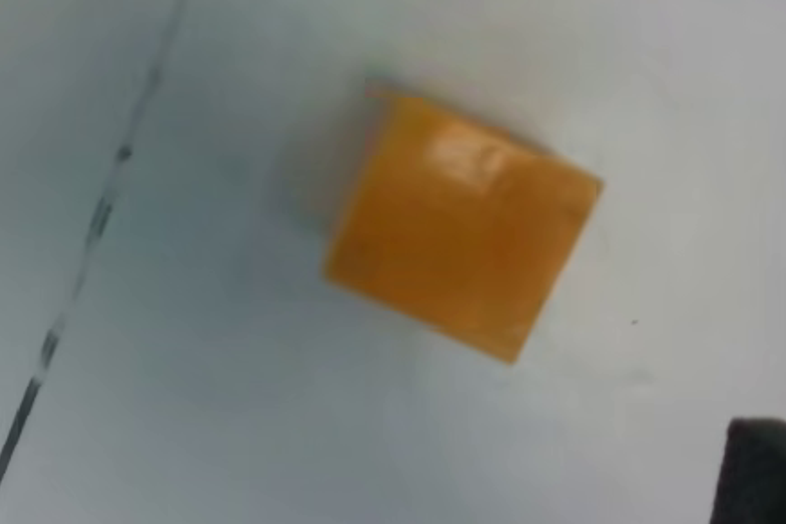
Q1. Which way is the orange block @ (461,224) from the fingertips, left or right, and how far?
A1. right: 35 mm

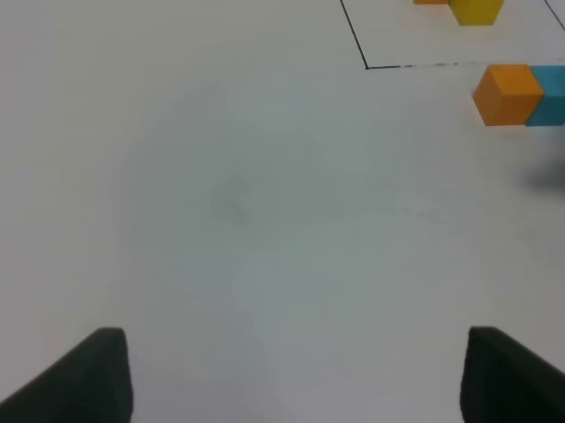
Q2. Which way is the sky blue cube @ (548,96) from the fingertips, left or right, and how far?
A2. right: 225 mm

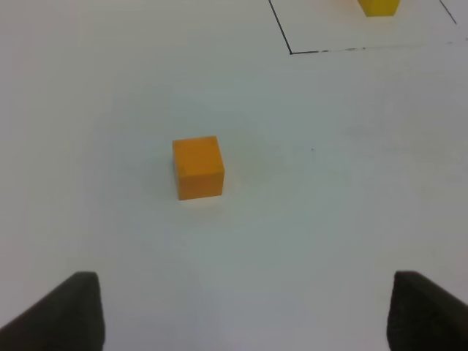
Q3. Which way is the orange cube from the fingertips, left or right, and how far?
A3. left: 34 mm

